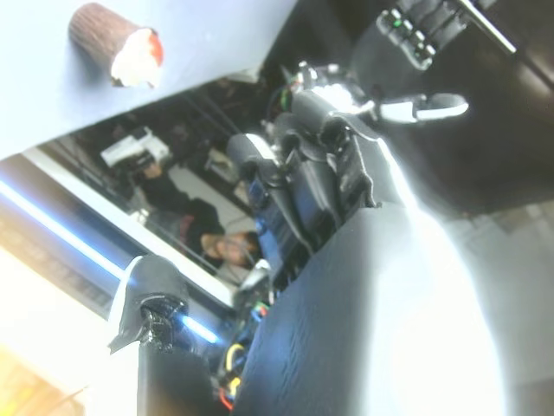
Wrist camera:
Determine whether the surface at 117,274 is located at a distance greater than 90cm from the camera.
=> no
